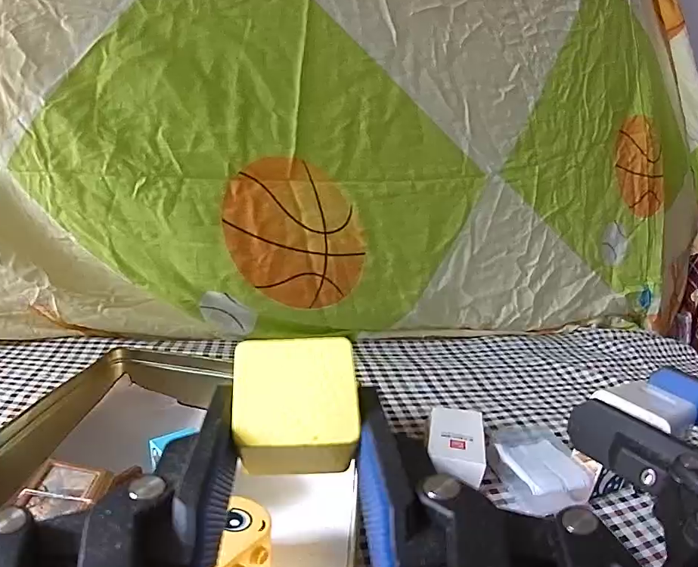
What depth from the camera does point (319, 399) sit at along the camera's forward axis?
0.10 meters

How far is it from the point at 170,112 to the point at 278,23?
14.5 cm

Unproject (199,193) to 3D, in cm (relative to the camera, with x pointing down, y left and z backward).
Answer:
(-9.0, 14.7, -43.5)

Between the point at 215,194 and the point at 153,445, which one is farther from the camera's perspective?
the point at 215,194

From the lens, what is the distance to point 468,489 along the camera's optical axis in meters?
0.08

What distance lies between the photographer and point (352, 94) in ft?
1.51

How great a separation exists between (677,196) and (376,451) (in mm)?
878

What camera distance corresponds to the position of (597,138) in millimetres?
576

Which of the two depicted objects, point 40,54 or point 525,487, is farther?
point 40,54

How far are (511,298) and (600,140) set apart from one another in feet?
0.89

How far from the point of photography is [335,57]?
444 millimetres

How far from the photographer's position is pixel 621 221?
2.026ft

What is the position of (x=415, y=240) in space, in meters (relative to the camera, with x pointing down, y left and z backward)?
(-0.048, -0.076, -0.519)

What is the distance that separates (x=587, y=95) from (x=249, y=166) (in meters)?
0.48

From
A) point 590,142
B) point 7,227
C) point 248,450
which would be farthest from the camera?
point 590,142

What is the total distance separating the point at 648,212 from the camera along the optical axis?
2.045ft

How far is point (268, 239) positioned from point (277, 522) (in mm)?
297

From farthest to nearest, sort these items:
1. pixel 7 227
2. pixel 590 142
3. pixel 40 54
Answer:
1. pixel 590 142
2. pixel 7 227
3. pixel 40 54

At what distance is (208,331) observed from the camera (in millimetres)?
501

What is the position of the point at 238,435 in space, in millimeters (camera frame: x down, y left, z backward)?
(34, 24, -98)

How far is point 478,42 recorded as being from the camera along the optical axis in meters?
0.49

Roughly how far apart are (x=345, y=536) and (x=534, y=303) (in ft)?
1.50

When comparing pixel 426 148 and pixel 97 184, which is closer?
pixel 97 184
